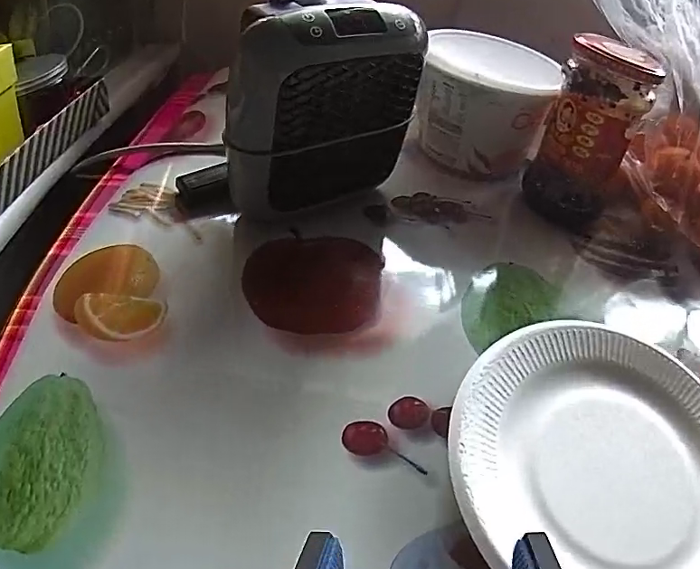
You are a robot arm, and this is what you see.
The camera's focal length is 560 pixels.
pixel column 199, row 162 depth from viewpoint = 38.9 cm
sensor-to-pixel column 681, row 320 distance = 32.3 cm
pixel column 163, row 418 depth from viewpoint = 24.0 cm
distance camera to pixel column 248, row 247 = 32.8 cm
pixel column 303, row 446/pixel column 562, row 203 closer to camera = pixel column 303, row 446
